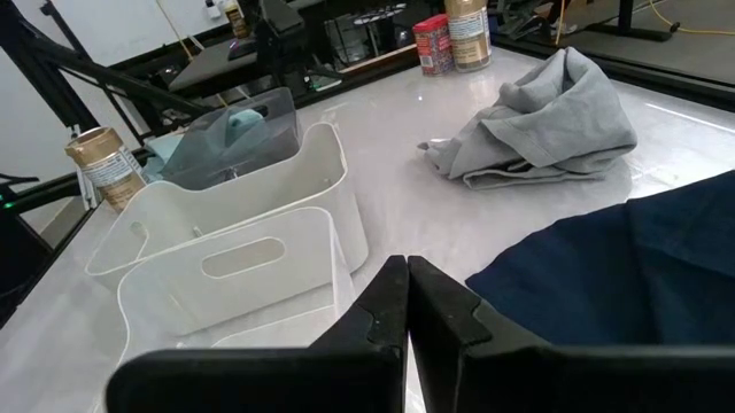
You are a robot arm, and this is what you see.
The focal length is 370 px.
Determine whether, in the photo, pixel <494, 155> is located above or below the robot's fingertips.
above
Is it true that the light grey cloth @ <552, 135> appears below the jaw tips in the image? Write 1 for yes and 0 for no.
0
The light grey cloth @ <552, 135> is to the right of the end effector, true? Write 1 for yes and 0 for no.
1
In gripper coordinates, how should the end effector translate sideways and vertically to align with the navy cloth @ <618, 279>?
5.0 inches right, 2.2 inches down
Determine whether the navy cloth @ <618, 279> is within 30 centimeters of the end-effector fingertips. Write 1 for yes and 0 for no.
1
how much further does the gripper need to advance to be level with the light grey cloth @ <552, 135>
~8.1 inches
